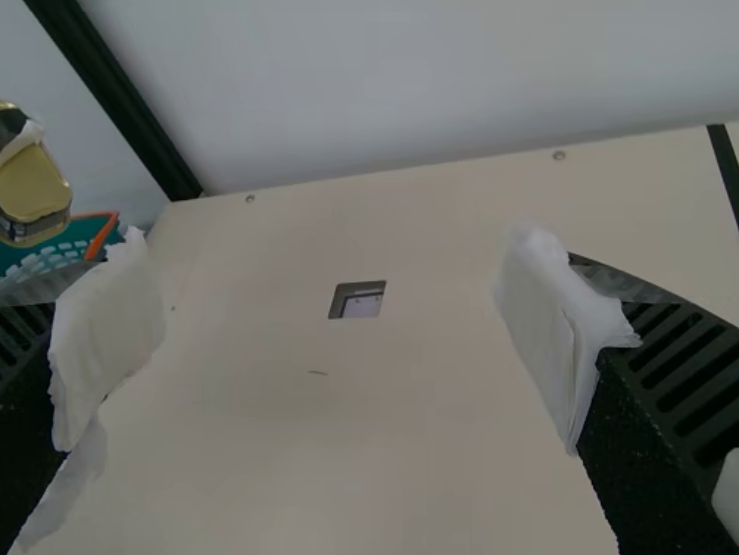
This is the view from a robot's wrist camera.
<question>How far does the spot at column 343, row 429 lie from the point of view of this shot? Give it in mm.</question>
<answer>That's 547 mm.</answer>
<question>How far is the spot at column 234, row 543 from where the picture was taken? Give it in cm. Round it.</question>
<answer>51 cm.</answer>
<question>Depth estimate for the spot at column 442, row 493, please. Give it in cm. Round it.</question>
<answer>Maybe 48 cm.</answer>
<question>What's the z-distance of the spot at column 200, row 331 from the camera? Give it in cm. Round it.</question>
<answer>The depth is 70 cm.</answer>
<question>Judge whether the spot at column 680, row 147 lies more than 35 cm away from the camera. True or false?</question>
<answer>true</answer>
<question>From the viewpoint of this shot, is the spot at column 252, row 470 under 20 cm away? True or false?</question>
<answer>false</answer>
